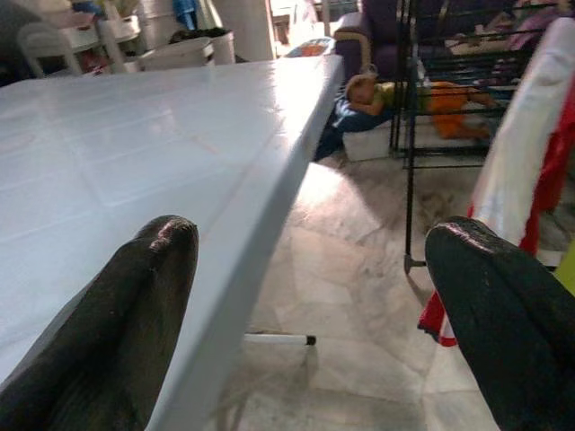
> Is distance camera to the spot at <27, 237> smaller than 36cm?
yes
> Is distance camera to the rack near <411, 109> smaller than 180cm?
yes
> Is distance camera to the spot at <383, 364> smaller than 170cm?
yes
